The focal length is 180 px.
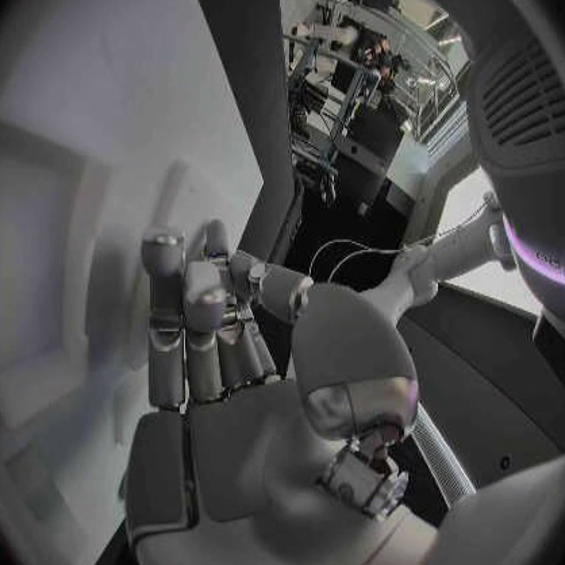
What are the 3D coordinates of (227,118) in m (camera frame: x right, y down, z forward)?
(-0.037, -0.090, 0.101)

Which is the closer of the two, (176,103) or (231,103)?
(176,103)

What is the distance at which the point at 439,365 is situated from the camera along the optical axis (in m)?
1.456

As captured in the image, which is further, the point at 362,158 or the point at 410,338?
the point at 410,338

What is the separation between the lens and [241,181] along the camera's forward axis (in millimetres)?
169

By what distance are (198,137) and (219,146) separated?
2.6 cm

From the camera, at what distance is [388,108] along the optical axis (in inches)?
85.59

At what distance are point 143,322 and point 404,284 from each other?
1.708ft

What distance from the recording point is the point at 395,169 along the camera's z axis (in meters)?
2.569

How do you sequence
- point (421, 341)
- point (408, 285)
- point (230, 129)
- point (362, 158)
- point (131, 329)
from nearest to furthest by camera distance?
point (131, 329) → point (230, 129) → point (408, 285) → point (362, 158) → point (421, 341)

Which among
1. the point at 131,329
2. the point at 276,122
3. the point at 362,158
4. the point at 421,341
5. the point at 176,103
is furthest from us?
the point at 421,341

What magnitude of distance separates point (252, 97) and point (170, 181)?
9.4 cm

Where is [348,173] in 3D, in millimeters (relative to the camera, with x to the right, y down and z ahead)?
(417, -552, 1031)

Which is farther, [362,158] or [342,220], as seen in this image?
[342,220]

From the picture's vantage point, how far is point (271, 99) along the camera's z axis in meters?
0.148

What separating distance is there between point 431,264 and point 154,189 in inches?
21.58

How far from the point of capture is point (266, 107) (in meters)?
0.150

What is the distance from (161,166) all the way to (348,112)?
129.0 cm

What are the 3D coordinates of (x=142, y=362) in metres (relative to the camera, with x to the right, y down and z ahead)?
(-0.108, 0.051, 0.111)

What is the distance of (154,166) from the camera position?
6.6 centimetres

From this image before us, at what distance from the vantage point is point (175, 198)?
8.9 cm

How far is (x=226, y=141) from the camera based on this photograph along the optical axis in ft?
0.372

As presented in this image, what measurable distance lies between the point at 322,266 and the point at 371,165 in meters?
1.726
